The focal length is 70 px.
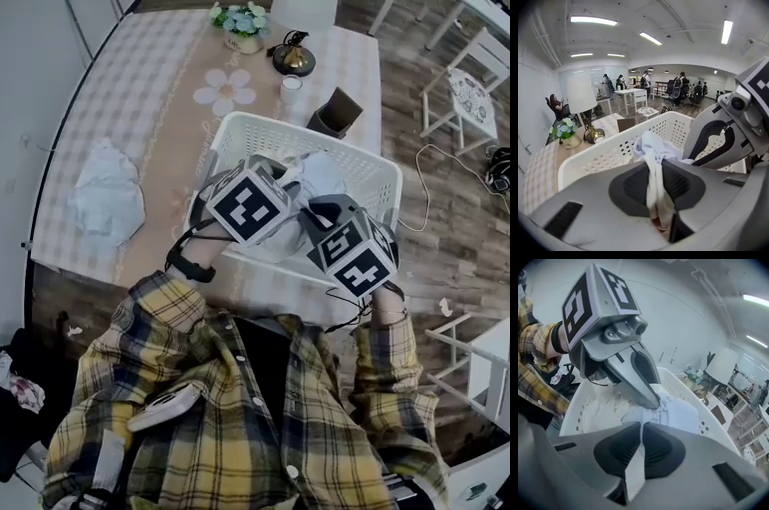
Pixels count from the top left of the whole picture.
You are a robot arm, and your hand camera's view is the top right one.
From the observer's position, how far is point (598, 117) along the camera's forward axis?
2383mm

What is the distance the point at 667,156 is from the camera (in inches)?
4.39

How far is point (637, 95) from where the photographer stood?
5.088 feet

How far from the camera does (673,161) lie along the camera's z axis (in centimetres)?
9.4

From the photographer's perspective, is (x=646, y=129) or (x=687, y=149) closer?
(x=687, y=149)

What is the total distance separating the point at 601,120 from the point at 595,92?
1276 mm

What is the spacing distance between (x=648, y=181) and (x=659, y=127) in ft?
0.638

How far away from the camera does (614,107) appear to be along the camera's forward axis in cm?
300.3

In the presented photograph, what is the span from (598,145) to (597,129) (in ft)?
1.350

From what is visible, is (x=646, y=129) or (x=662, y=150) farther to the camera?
(x=646, y=129)

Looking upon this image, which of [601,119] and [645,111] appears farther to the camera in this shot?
[645,111]

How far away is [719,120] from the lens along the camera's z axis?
0.071 metres

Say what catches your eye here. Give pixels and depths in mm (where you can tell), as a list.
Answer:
- basket (597,159)
- cloth (654,149): 116 mm

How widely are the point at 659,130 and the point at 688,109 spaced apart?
316.0 cm

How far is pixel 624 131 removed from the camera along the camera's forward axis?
183 millimetres

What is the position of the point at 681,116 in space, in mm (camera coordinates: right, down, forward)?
(135, -30, 237)

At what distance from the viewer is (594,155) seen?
0.148m

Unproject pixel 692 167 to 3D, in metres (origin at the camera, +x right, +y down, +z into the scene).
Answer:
(0.054, 0.048, 0.067)
